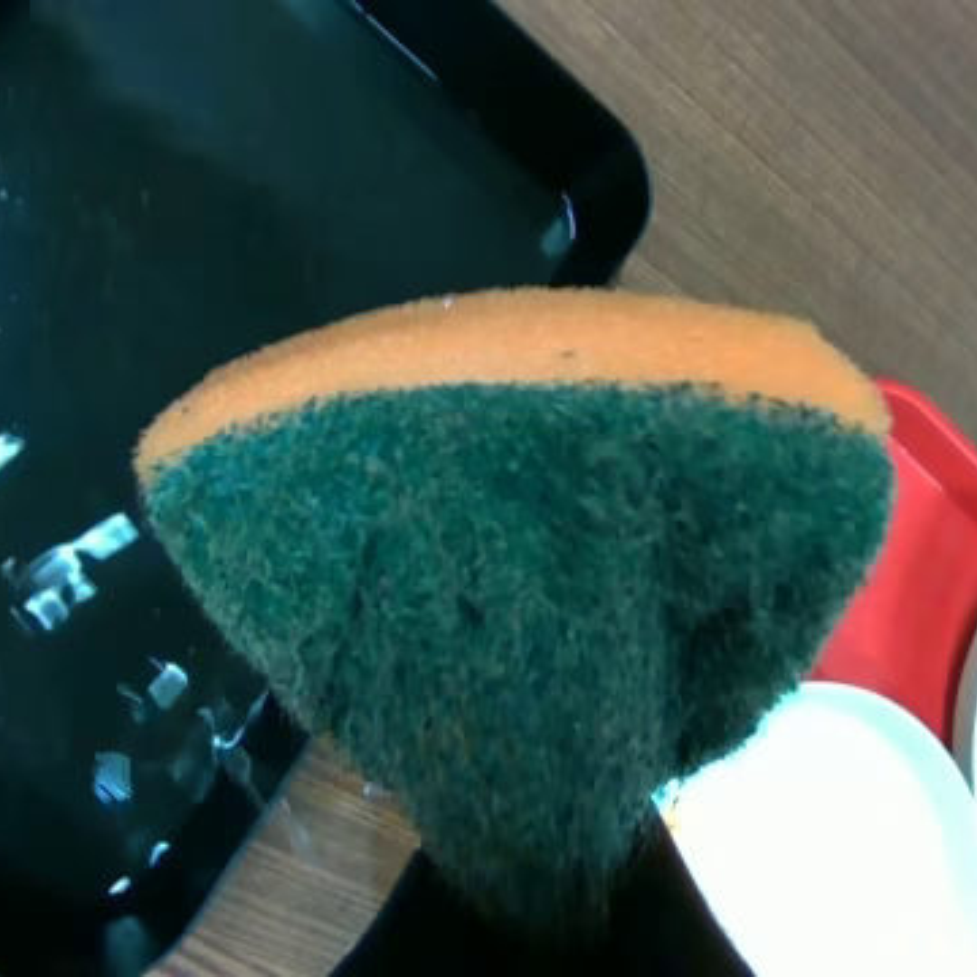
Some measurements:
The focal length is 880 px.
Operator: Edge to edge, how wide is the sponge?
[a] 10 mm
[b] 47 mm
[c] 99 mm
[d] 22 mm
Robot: [b] 47 mm
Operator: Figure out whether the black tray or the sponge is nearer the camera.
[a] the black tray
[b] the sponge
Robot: [b] the sponge
